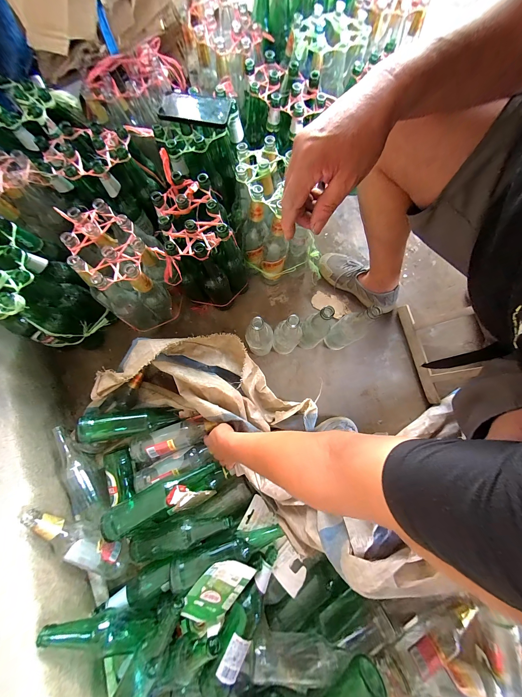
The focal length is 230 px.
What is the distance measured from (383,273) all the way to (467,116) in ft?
1.126

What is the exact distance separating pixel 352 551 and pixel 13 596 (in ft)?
2.060

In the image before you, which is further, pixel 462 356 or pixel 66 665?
pixel 66 665

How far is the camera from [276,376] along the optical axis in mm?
728

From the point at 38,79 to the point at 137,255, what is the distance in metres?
1.413

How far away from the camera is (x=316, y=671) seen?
51.6 centimetres

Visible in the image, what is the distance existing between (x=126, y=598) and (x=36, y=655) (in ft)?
0.536

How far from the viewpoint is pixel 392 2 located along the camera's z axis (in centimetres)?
75.1

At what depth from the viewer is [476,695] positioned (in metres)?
0.554

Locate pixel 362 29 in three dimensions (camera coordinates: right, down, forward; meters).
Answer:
(0.304, -0.950, 0.697)

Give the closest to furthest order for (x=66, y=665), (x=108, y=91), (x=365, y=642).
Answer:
(x=66, y=665)
(x=365, y=642)
(x=108, y=91)

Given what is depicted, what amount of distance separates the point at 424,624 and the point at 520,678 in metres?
0.271

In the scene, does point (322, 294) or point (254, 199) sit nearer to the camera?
point (254, 199)

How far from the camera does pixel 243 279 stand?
2.337 ft

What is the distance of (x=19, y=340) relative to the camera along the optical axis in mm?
649

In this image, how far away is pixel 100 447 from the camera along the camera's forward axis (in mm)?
648

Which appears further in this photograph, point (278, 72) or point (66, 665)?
point (278, 72)

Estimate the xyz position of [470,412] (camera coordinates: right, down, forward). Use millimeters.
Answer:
(312, 95, 348)

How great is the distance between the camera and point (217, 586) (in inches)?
20.40

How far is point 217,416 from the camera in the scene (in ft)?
1.884

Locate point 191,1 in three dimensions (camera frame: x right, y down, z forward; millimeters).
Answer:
(-196, -981, 660)

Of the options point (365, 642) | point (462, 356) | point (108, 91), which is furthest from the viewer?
point (108, 91)

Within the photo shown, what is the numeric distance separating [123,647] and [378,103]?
40.17 inches
